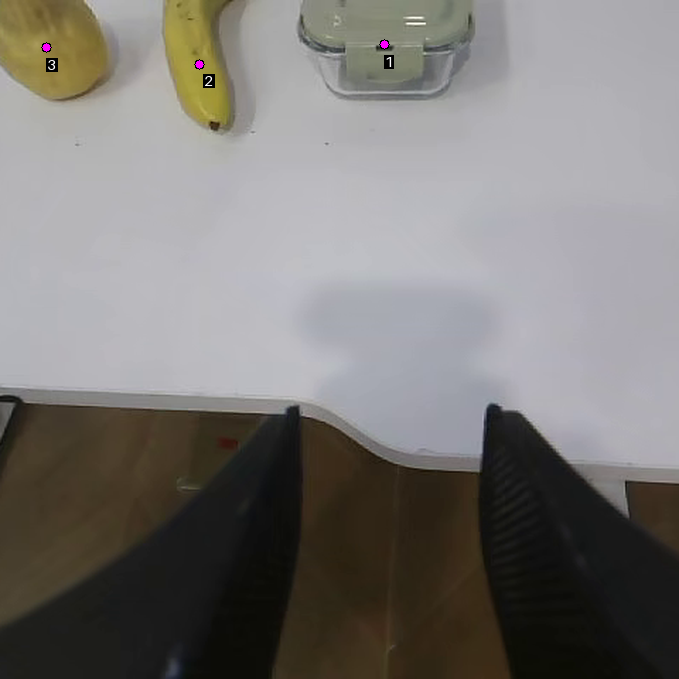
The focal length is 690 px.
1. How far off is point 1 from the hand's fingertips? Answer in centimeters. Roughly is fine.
34 cm
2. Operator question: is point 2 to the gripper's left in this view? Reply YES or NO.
YES
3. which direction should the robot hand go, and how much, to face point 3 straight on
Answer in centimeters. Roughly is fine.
left: 20 cm and up: 4 cm
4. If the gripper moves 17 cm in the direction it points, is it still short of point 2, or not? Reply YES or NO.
YES
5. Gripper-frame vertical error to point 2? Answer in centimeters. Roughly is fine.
up: 3 cm
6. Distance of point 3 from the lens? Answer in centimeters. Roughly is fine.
43 cm
